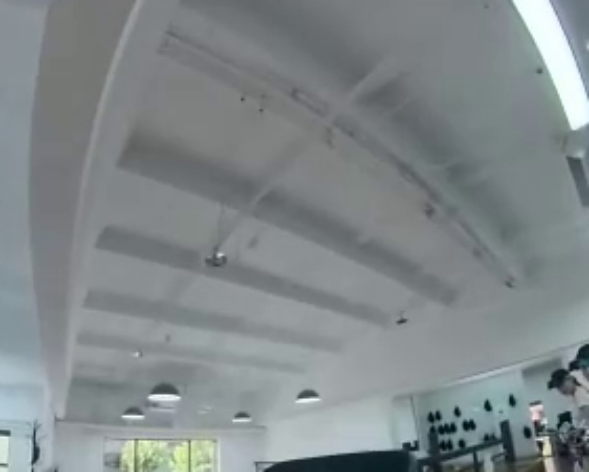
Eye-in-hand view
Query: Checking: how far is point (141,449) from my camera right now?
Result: About 16.7 feet
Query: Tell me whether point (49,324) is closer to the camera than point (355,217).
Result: Yes
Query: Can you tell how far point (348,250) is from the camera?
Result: About 13.8 feet
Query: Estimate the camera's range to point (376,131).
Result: About 8.6 feet
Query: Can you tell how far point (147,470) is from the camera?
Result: About 15.9 feet
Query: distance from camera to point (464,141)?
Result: About 9.6 feet
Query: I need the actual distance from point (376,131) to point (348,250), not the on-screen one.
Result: About 6.2 feet
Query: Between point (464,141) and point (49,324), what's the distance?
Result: About 12.9 feet
